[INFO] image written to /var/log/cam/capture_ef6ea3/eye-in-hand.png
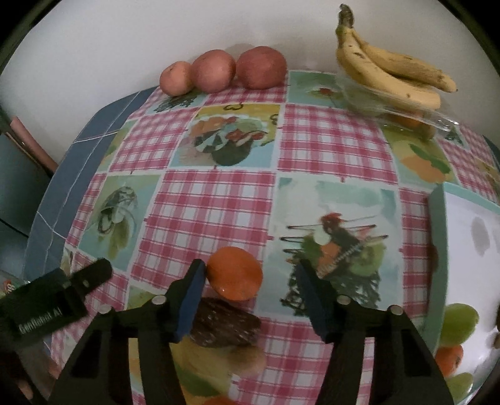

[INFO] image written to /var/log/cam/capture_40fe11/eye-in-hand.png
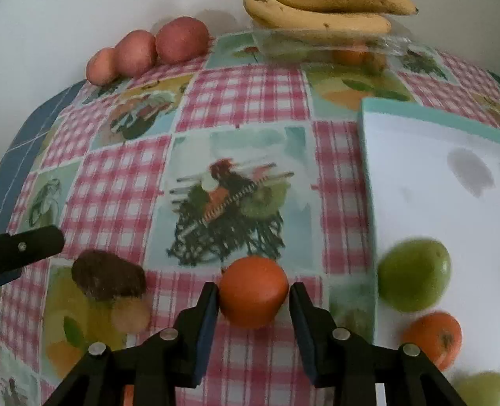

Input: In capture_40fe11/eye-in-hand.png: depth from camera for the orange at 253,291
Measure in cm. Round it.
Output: 10 centimeters
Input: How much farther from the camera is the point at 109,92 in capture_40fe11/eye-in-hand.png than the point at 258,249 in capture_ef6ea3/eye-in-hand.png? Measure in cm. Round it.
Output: 16 centimeters
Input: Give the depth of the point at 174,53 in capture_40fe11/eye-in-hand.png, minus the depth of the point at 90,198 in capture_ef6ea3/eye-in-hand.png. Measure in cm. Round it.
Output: 6 centimeters
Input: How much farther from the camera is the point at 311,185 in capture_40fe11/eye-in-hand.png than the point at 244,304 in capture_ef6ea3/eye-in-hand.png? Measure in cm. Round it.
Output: 3 centimeters
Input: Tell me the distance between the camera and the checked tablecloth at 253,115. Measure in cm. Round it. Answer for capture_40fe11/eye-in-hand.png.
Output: 20 centimeters
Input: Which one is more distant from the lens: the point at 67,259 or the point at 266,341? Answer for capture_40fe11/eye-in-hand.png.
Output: the point at 67,259
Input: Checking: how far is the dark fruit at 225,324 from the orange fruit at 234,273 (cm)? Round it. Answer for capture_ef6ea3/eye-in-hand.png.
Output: 3 centimeters
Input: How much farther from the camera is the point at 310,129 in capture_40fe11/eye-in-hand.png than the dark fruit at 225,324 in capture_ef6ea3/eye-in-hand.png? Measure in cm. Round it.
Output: 8 centimeters
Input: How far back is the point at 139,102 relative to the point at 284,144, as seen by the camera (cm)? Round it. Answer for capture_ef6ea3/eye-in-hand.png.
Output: 13 centimeters
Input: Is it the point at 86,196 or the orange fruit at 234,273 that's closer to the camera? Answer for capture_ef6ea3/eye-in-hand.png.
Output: the orange fruit at 234,273
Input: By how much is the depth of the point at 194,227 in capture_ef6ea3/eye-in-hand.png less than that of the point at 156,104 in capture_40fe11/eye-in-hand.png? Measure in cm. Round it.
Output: 8 centimeters
